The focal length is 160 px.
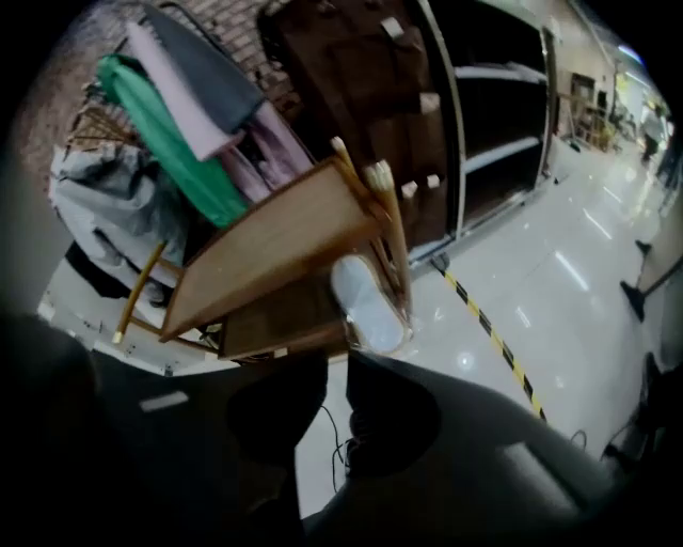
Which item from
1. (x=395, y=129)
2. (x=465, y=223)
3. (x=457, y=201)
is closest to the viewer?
(x=395, y=129)

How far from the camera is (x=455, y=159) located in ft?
1.255

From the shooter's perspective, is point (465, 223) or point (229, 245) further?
point (465, 223)

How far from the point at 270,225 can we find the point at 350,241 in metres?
0.202

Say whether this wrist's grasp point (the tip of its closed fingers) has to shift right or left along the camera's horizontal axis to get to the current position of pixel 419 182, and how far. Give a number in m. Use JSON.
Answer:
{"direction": "right", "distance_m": 0.246}

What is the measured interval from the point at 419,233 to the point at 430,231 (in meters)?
0.048

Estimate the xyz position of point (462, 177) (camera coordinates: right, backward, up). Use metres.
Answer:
(0.406, -0.422, 0.318)

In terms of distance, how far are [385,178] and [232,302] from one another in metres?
0.263

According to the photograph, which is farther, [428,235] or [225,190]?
[428,235]

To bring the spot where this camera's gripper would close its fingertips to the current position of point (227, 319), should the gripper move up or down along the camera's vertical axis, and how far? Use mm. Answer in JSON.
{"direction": "down", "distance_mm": 146}

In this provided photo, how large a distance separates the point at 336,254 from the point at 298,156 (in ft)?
1.291

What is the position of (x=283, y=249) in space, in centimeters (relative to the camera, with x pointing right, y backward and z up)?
(-9.0, -23.7, 3.5)

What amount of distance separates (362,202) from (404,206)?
12.89 inches

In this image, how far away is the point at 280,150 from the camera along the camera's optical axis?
1.236 feet

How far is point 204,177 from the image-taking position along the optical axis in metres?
0.299

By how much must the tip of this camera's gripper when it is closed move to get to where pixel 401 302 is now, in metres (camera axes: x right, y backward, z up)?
(0.154, -0.272, -0.022)

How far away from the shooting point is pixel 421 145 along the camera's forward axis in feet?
1.137

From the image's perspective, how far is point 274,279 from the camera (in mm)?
197

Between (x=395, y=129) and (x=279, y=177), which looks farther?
(x=279, y=177)

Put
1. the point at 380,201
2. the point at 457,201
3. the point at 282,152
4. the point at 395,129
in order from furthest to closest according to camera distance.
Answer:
the point at 457,201
the point at 282,152
the point at 395,129
the point at 380,201

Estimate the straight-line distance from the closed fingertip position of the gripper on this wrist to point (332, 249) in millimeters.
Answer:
113

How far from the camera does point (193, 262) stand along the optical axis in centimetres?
44.5

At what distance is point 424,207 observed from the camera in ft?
1.598

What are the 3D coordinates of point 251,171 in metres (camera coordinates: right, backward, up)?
(-0.289, -0.425, 0.322)

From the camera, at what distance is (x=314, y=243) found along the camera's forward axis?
212mm

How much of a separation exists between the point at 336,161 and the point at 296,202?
0.134 meters

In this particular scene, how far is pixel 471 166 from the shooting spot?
41.7 centimetres
